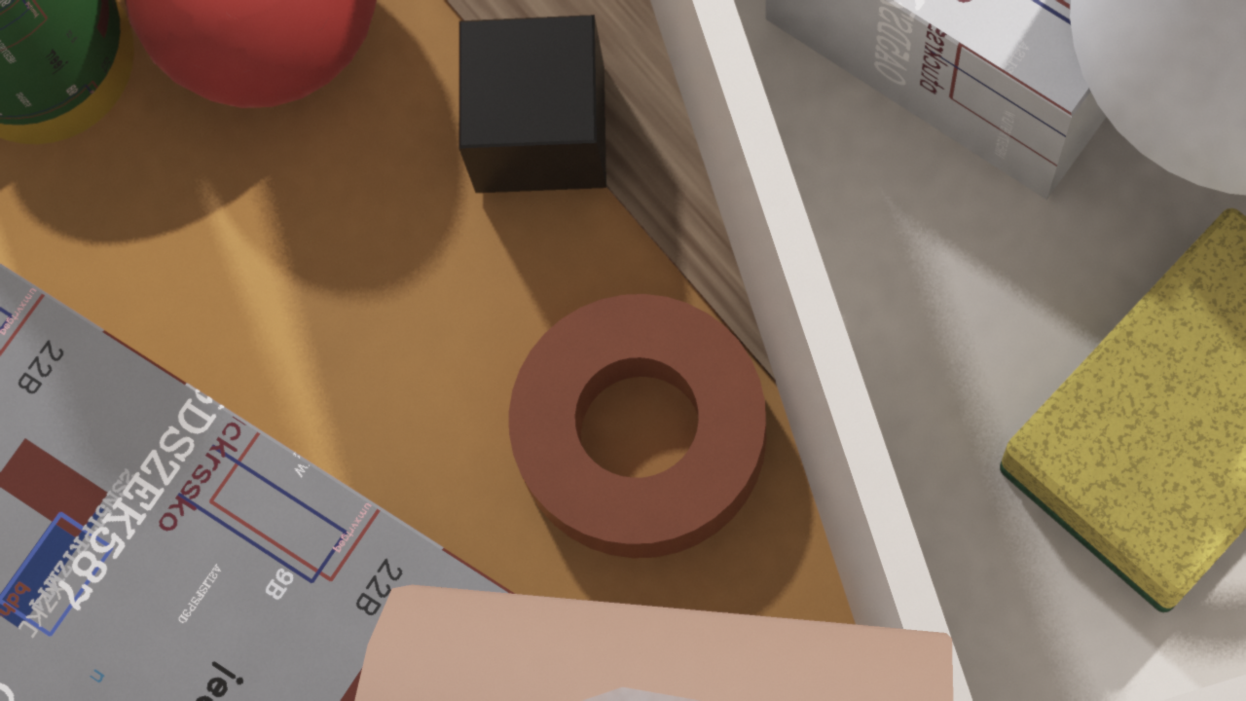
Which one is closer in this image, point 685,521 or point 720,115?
point 720,115

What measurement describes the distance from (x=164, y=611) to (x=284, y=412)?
0.288 feet

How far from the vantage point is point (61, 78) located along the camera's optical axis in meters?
0.643

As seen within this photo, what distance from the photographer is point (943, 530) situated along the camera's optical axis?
624 mm

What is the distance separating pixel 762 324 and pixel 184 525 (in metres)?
0.157

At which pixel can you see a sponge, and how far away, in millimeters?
(1154, 427), 603 millimeters

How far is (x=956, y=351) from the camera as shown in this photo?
2.091ft

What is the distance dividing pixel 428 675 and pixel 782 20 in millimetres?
311

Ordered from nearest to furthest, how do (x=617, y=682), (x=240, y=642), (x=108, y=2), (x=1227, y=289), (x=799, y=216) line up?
(x=617, y=682) < (x=799, y=216) < (x=240, y=642) < (x=1227, y=289) < (x=108, y=2)

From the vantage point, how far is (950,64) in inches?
23.98

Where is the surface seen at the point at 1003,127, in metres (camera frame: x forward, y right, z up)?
(0.622, 0.098, 0.058)

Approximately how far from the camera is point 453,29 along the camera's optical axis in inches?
26.59

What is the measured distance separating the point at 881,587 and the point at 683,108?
187mm

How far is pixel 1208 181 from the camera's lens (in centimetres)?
58.2

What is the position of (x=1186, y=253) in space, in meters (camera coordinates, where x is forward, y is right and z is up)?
(0.616, 0.144, 0.025)

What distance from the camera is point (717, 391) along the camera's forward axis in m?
0.622

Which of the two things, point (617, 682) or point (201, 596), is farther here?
point (201, 596)

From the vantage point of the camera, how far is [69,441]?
589 mm
